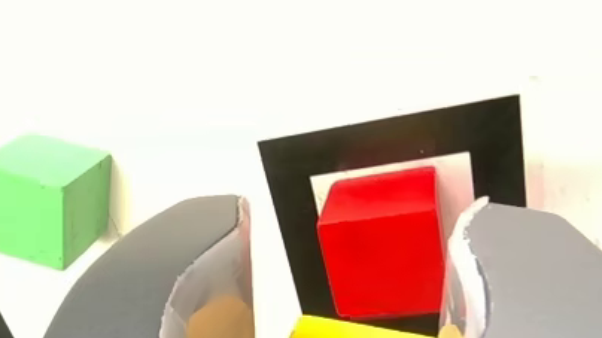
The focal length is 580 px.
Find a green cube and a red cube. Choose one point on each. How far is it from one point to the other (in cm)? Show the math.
Green cube: at (40, 186), depth ≈ 22.3 cm
Red cube: at (379, 224), depth ≈ 19.4 cm
Difference in the image plane ≈ 12.4 cm
Depth difference = 22.3 - 19.4 = 2.9 cm
Distance = √(difference in the image plane² + depth difference²) = √(12.4² + 2.9²) = 12.7 cm
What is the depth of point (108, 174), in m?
0.256
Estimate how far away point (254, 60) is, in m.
0.218
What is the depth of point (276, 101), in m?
0.224
